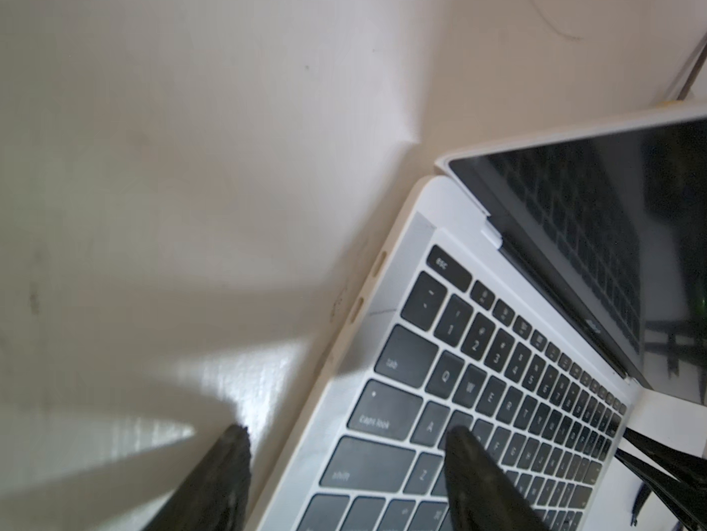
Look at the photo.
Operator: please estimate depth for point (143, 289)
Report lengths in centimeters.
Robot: Approximately 7.7 centimeters
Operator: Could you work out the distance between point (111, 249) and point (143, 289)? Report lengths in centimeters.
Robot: Approximately 1.0 centimeters
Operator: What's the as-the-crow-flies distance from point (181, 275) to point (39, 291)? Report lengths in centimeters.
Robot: Approximately 2.6 centimeters
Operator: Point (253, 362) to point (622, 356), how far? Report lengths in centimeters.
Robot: Approximately 21.8 centimeters
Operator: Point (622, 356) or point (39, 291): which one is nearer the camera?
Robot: Point (39, 291)
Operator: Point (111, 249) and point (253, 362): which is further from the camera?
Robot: Point (253, 362)
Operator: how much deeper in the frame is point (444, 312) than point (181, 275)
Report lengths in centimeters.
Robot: Approximately 4.7 centimeters
